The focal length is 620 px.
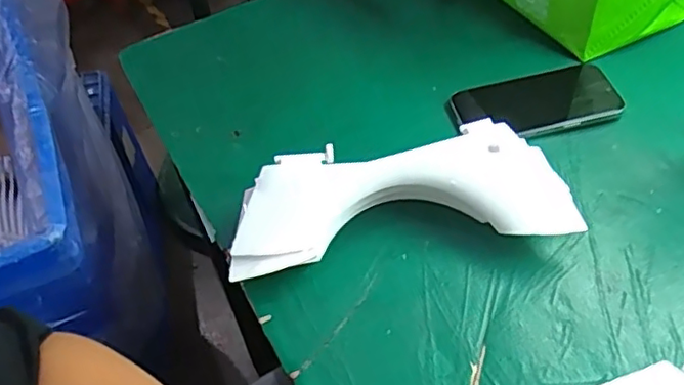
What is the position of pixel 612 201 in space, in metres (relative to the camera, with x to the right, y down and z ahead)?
(0.225, 0.007, 0.517)

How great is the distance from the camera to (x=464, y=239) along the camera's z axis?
19.82 inches

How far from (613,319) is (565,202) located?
92 millimetres

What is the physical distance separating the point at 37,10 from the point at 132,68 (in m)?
0.218

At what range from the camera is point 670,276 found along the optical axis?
1.537ft

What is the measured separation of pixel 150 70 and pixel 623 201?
0.478 m

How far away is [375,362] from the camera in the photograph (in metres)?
0.443

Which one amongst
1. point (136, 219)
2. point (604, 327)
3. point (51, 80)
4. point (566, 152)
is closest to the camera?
point (604, 327)

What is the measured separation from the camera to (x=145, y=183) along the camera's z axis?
1.464 metres

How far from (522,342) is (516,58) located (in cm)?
33.1

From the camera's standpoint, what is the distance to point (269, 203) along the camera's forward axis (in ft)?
1.529

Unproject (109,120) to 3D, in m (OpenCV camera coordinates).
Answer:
(-0.490, -0.152, 1.309)

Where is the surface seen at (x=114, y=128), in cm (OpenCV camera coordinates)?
(-48.6, -13.6, 132.6)

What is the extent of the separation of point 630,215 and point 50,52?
65.8cm

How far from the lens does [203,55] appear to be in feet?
2.155

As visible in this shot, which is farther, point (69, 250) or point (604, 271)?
point (69, 250)

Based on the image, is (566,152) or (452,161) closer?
(452,161)

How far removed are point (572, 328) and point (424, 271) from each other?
0.114 m

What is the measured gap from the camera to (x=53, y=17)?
80.5cm

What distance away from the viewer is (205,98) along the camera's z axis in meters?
0.628

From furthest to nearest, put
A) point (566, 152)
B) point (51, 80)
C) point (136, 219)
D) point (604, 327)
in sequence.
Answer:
point (136, 219) > point (51, 80) > point (566, 152) > point (604, 327)

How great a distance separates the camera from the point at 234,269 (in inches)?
17.74
